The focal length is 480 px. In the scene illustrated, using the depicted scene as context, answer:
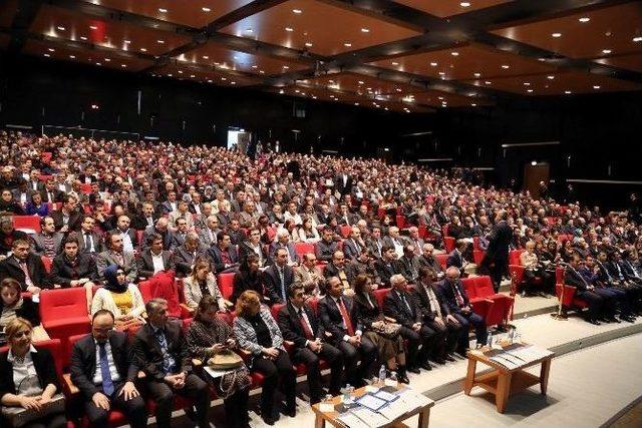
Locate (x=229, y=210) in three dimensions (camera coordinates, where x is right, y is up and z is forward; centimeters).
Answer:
(-180, 6, 934)

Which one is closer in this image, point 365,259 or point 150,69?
point 365,259

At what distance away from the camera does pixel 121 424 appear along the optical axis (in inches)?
134

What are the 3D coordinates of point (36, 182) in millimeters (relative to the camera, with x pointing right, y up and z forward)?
(-5576, 610, 9328)

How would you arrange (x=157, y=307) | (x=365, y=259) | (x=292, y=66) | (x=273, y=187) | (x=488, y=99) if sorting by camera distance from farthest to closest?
(x=488, y=99) → (x=292, y=66) → (x=273, y=187) → (x=365, y=259) → (x=157, y=307)

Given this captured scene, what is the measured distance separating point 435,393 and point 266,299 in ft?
7.06

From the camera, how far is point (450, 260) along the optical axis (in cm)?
741

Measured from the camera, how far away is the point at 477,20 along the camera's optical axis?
9.38m

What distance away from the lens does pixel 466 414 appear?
4539 millimetres

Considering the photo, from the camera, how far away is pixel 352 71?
14633 millimetres

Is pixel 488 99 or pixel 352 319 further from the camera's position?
pixel 488 99

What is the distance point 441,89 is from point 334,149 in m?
10.3

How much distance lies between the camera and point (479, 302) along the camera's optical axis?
21.3 ft

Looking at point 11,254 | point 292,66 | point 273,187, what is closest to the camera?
point 11,254

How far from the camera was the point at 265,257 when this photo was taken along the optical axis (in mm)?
6914

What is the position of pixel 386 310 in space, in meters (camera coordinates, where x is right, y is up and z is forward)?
(0.76, -1.12, 5.54)

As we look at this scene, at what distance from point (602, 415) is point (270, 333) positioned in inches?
132

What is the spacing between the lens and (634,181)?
15.9 meters

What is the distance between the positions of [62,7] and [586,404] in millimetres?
12144

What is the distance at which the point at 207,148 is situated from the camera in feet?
67.8

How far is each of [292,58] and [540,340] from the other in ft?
34.8

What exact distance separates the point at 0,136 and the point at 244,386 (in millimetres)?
14780
